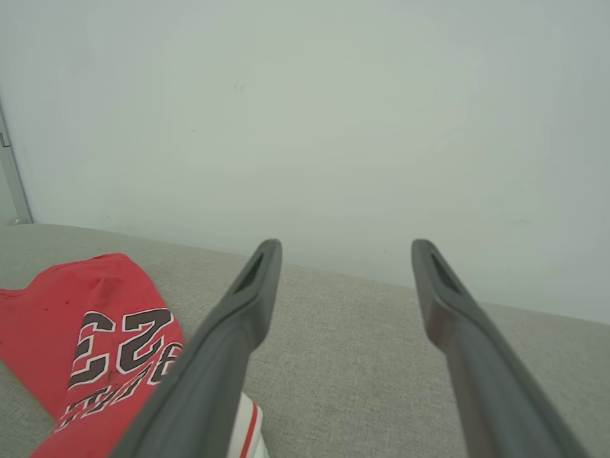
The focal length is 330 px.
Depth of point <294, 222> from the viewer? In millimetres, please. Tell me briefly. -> The camera is separated from point <294, 222> by 677 mm.
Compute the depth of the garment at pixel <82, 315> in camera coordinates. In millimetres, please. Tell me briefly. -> Along the camera's viewing axis, the garment at pixel <82, 315> is 342 mm out.
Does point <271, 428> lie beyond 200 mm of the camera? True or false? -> True.
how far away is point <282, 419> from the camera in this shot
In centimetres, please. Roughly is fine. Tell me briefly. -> Looking through the camera, point <282, 419> is about 25 cm away.
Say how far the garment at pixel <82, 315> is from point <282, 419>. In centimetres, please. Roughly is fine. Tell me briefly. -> distance from the garment at pixel <82, 315> to point <282, 419> is roughly 23 cm
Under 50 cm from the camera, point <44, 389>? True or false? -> True.
